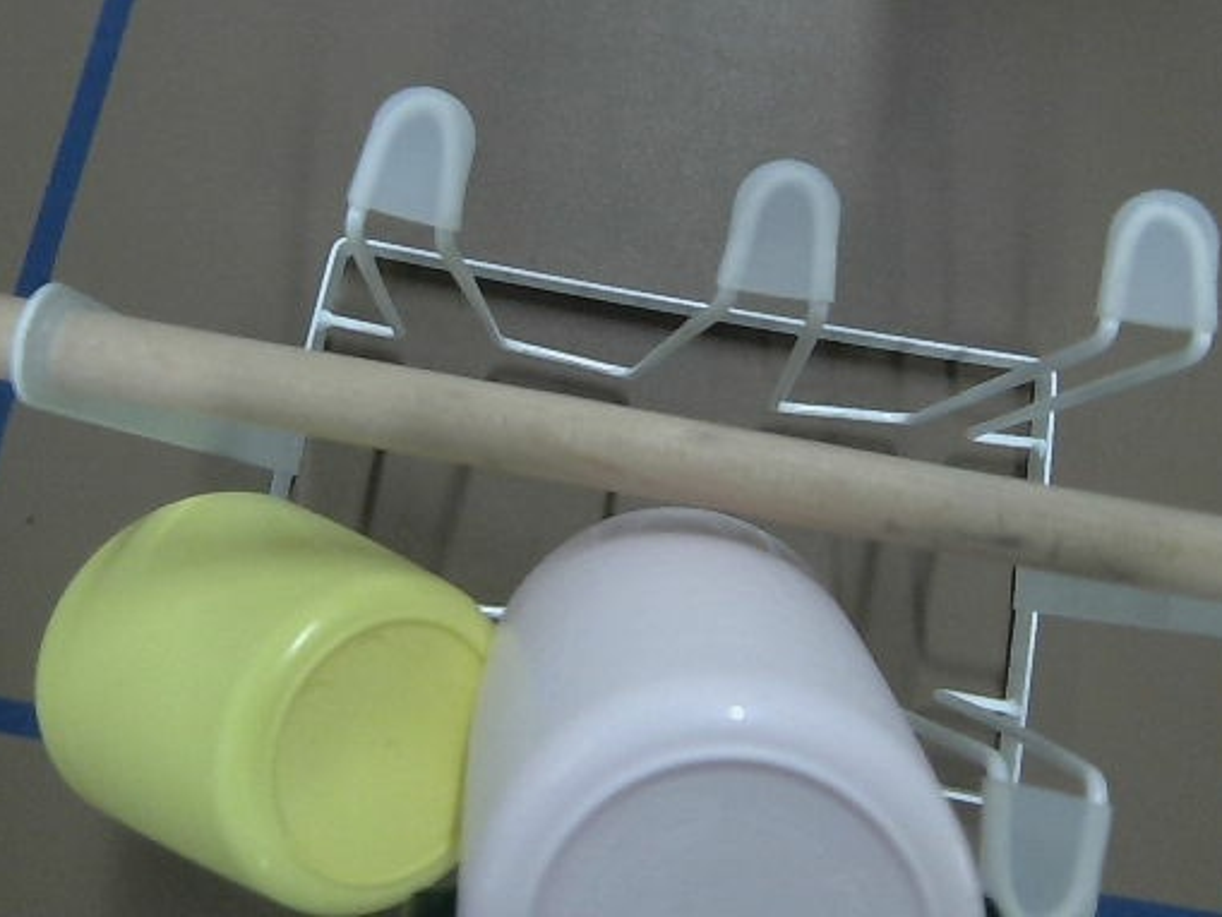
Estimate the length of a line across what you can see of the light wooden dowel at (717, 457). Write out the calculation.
Actual size: about 1.2 cm
Edge pixels: (709, 504), (723, 426)
Size in pixels = sqrt((723 - 709)^2 + (504 - 426)^2) = 79 px
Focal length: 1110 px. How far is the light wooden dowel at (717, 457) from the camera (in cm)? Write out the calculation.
Distance from the camera = focal length * actual size / size in pixels = 1110 * 1.2 / 79 = 16.9 cm
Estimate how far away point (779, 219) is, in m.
0.20
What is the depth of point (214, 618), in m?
0.19
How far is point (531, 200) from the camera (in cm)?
36.1
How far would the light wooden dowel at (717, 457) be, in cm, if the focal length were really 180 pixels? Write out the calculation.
Distance from the camera = focal length * actual size / size in pixels = 180 * 1.2 / 79 = 2.7 cm
